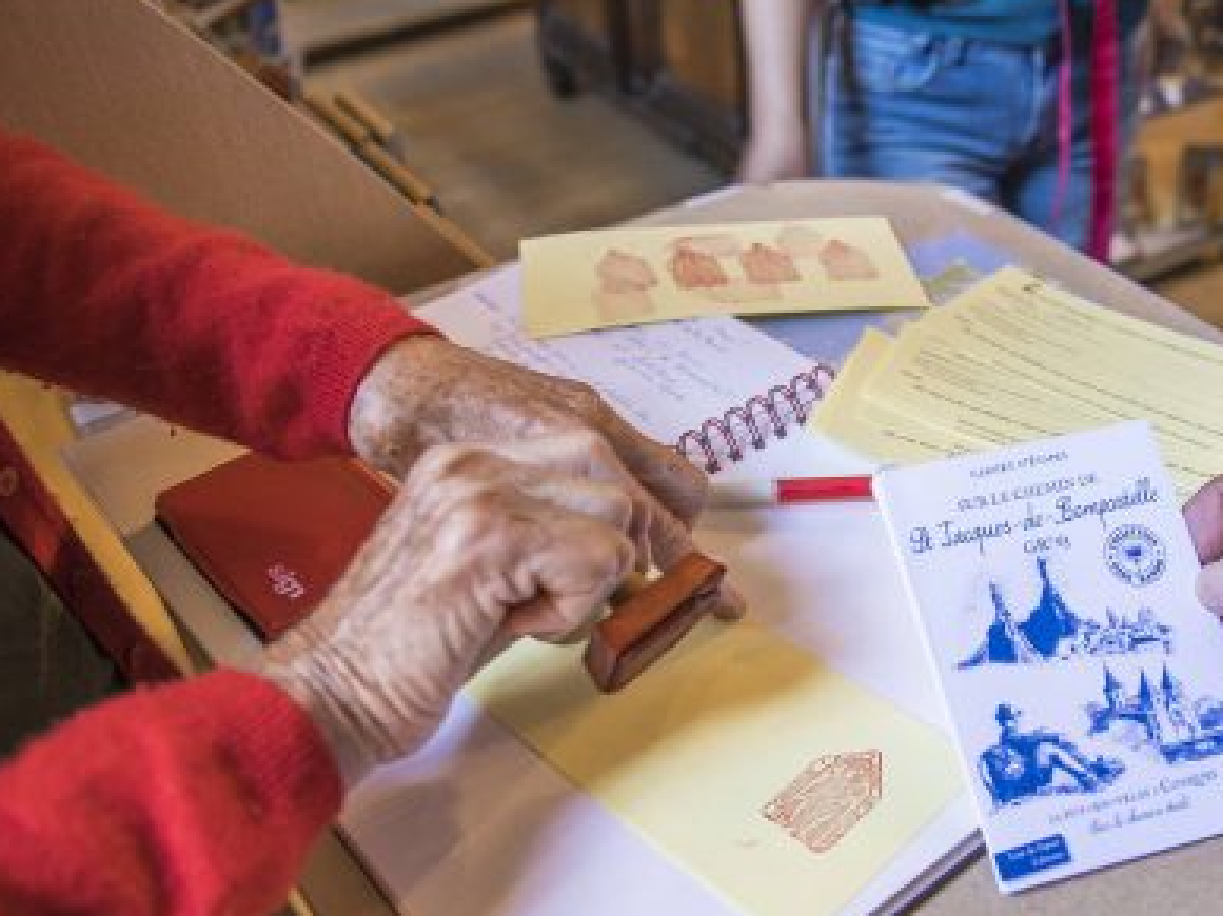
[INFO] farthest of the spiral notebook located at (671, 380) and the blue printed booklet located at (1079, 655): the spiral notebook
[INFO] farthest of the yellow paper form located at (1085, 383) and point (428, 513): the yellow paper form located at (1085, 383)
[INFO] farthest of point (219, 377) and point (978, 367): point (978, 367)
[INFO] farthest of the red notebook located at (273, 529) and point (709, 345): point (709, 345)
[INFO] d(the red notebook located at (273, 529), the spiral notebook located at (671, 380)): 16.1 cm
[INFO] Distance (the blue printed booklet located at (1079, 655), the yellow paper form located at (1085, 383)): 16.1 cm
